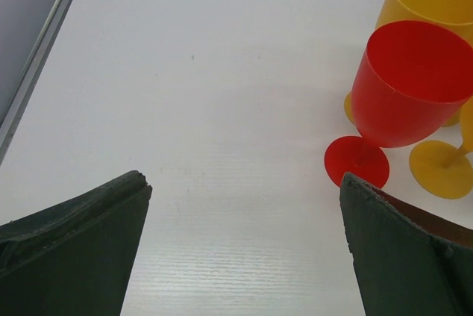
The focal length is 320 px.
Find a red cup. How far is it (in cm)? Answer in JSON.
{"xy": [421, 69], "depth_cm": 26.9}
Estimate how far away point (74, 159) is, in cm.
35.8
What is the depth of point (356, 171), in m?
0.36
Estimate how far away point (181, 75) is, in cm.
42.8
